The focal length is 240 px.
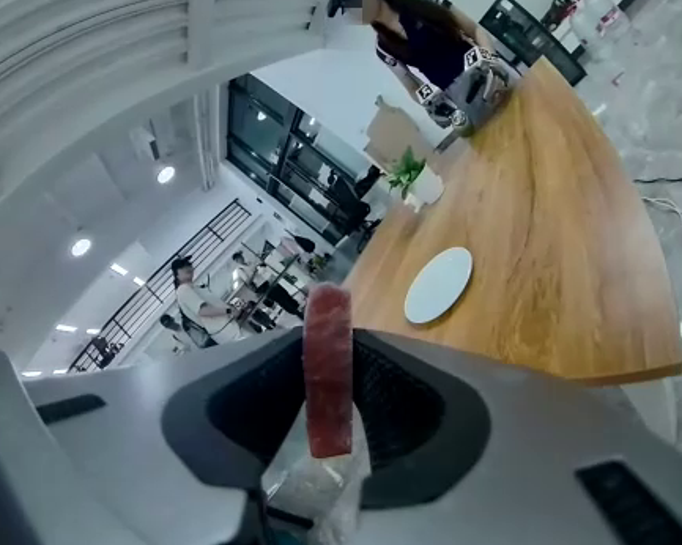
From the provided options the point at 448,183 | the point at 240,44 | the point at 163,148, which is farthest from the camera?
the point at 163,148

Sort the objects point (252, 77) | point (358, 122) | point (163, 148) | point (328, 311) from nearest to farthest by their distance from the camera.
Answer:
1. point (328, 311)
2. point (358, 122)
3. point (252, 77)
4. point (163, 148)

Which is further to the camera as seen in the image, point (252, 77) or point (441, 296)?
point (252, 77)

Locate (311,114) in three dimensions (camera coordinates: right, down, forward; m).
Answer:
(-0.504, -2.672, 3.463)

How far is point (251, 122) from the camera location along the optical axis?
467.1cm

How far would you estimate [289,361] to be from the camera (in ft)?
0.301

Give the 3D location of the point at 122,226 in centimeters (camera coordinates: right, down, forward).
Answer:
(-556.1, -90.0, 468.4)

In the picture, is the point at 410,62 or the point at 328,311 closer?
the point at 328,311

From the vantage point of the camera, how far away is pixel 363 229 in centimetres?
369.0

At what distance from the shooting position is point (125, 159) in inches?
148.34

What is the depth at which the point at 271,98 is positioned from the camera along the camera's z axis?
153.14 inches

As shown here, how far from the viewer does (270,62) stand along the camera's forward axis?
1.956 meters

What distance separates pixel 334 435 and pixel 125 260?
742.5 cm

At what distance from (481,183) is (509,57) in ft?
9.592

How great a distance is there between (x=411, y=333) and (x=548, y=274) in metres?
0.238

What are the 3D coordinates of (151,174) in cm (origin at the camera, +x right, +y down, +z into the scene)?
(-487.2, -229.8, 474.5)

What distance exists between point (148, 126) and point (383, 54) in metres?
5.453

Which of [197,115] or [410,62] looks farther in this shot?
[197,115]

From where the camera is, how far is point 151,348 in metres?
5.237

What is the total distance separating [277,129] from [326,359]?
5583 mm

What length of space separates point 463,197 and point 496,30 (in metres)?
2.387

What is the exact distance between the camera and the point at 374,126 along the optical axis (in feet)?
10.021

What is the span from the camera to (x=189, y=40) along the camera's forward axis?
3.833 ft
